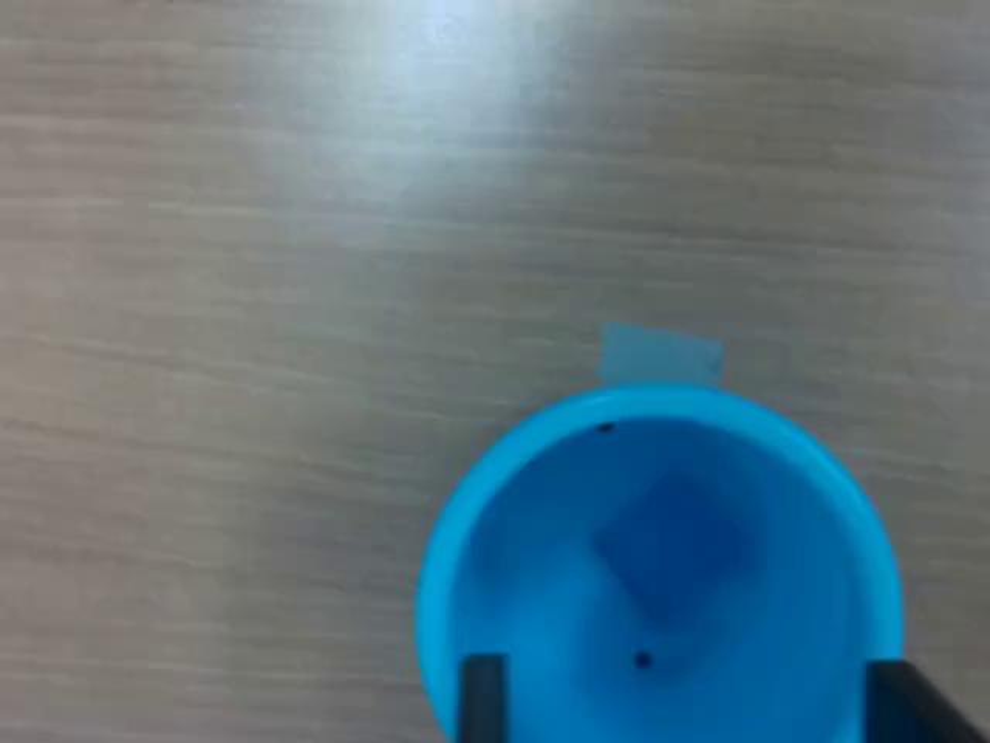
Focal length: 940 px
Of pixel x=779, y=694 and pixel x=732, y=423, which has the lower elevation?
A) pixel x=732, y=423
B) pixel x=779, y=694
B
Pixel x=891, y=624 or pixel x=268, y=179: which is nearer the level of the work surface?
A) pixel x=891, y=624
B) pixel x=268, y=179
B
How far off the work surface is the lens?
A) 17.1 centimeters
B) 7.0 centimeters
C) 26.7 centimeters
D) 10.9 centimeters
C
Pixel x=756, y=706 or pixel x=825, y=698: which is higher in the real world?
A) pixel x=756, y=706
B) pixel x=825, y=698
B
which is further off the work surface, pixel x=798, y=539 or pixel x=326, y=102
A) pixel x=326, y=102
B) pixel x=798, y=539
B
